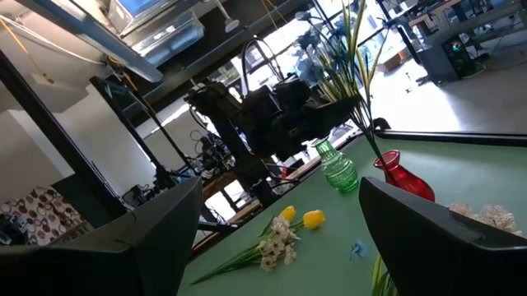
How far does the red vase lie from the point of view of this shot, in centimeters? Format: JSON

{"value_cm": 41.4}

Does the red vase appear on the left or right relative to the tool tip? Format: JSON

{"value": "right"}

